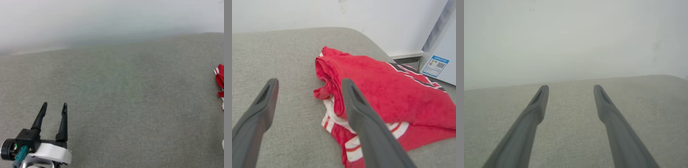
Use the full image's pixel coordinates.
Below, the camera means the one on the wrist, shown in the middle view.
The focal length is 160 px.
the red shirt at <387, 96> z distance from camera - 23.5 cm.
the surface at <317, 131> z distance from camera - 20.6 cm.
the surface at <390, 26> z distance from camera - 76.9 cm.
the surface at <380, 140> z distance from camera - 7.2 cm.
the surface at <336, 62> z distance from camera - 24.5 cm.
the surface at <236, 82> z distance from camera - 22.8 cm.
